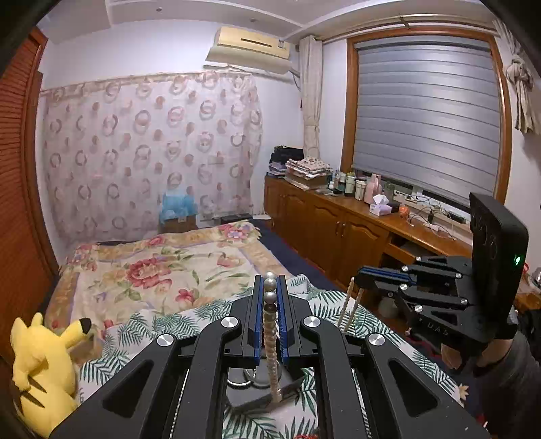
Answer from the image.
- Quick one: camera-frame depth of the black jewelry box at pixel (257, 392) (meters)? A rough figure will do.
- That's 0.27 meters.
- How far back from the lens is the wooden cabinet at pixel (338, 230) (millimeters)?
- 1529 millimeters.
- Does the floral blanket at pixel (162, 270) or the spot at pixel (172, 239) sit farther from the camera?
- Looks like the spot at pixel (172, 239).
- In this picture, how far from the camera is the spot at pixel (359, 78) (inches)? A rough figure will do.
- The spot at pixel (359, 78) sits about 58 inches away.
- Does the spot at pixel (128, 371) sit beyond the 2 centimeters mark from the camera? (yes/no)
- Yes.
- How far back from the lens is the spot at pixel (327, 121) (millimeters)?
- That's 1903 millimeters.
